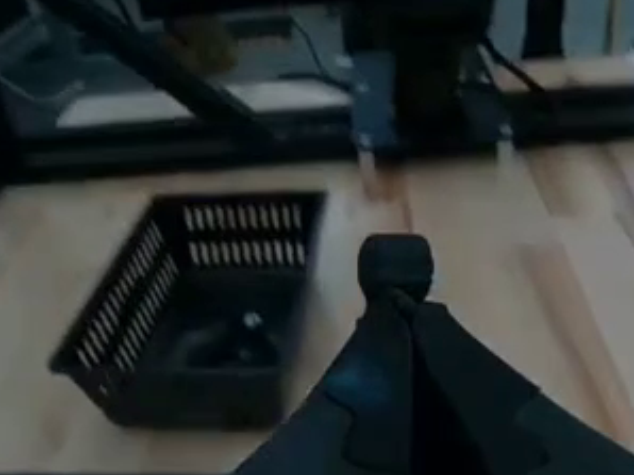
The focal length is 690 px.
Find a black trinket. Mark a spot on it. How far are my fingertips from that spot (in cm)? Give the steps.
Where the fingertips would meet: pixel (395, 333), depth ≈ 10.9 cm
Black trinket: pixel (392, 267), depth ≈ 12.0 cm
Forward = object depth - fingertip depth = 12.0 - 10.9 = 1.1 cm
Right of the fingertips ≈ 0.1 cm
Down from the fingertips ≈ -0.9 cm
Distance = sqrt(forward^2 + right^2 + down^2) = sqrt(1.1^2 + 0.1^2 + (-0.9)^2) = 1.4 cm
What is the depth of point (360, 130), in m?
0.548
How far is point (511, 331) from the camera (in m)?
0.379
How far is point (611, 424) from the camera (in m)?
0.321
